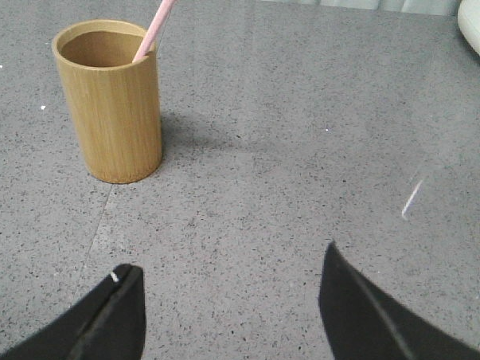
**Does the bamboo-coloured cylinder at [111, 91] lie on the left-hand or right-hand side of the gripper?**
Left

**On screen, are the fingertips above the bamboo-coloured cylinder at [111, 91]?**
No

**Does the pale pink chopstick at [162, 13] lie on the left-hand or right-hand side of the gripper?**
Left

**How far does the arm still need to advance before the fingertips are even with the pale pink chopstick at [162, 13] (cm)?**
~21.1 centimeters

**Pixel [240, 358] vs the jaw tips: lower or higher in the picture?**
Lower

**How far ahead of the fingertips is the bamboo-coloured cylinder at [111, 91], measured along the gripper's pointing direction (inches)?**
~8.6 inches

